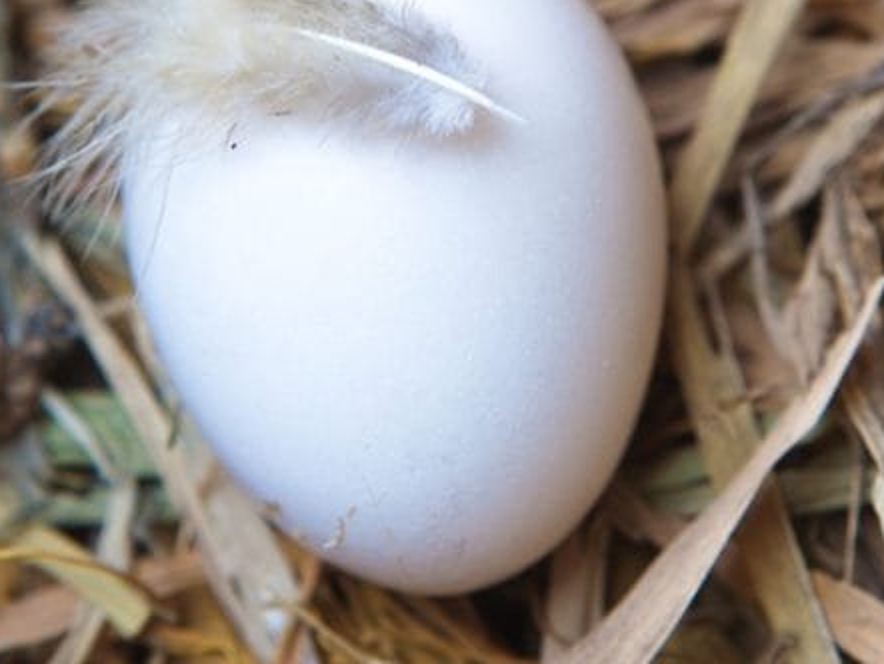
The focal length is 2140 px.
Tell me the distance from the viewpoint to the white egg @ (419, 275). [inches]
6.5
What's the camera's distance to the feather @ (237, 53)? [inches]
6.5
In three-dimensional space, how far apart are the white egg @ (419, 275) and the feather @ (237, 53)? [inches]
0.9
